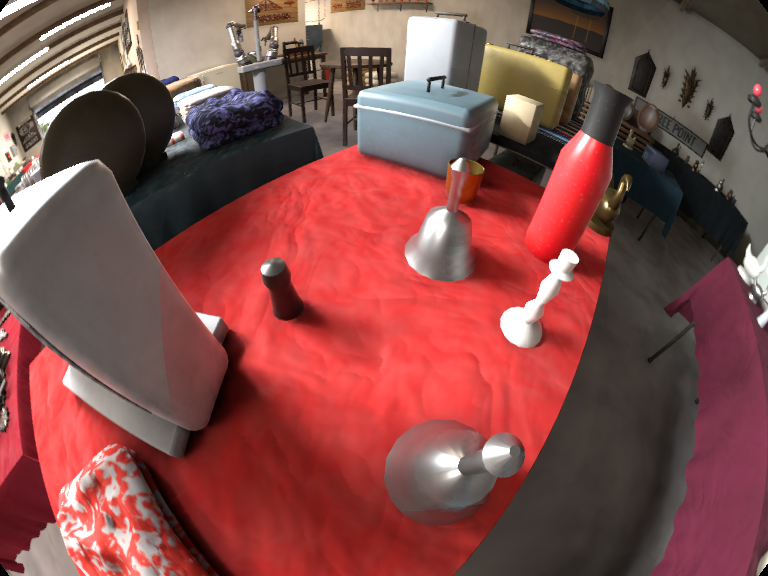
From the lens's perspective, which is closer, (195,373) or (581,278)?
(195,373)

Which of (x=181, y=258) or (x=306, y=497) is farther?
(x=181, y=258)

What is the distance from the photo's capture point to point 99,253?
0.124 meters

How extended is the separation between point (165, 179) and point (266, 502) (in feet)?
2.499

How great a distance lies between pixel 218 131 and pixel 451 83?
73.8 centimetres

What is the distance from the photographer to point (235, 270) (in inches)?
17.39

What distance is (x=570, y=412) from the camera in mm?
926

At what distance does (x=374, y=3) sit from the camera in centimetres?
316.2

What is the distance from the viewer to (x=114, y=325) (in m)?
0.142

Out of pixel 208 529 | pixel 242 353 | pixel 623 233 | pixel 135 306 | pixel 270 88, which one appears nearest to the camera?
pixel 135 306

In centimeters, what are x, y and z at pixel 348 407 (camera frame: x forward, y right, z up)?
(31.2, -4.2, -14.0)

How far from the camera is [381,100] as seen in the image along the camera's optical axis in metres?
0.572

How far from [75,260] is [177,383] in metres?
0.160

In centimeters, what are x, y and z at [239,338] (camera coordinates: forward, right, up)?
(36.1, -20.3, -7.1)

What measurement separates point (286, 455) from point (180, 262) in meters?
0.411

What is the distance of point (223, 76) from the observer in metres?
2.428

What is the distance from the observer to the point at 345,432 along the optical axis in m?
0.293

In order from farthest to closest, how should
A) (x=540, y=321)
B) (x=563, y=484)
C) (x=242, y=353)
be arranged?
1. (x=563, y=484)
2. (x=540, y=321)
3. (x=242, y=353)

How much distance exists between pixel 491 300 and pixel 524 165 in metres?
1.525

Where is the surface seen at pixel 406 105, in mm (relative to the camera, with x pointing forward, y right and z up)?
(552, 51, 413)

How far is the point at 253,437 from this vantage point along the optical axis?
27.8 cm

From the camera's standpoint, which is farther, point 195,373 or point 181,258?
point 181,258

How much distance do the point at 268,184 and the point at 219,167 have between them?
0.536 feet
